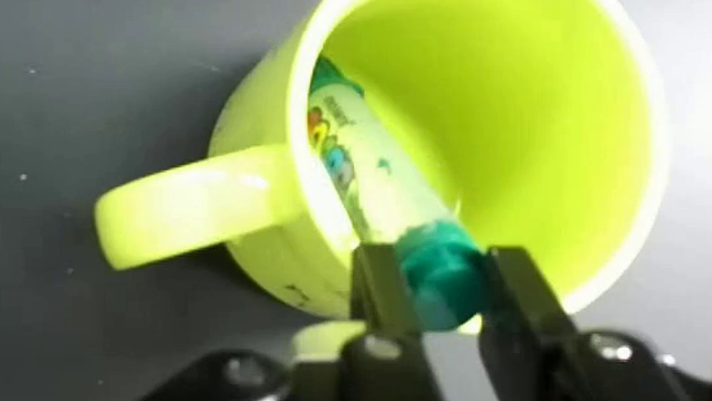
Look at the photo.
Operator: The surface at (35, 151) — depth? In meters, please.
Robot: 0.262
Operator: How far does the marker at (379, 165) sit from the surface at (234, 145)? In meters, please.
Robot: 0.043
Operator: Need depth of the marker at (379, 165) from the camera. In meters, please.
Robot: 0.214
Operator: Quick check: how far is the surface at (532, 270) from the surface at (157, 296)? In meters, please.
Robot: 0.142
Operator: camera to the surface at (157, 296) distance pls
In meters, please.
Robot: 0.270
Operator: Report the depth value at the surface at (256, 27). In meters, please.
Robot: 0.288
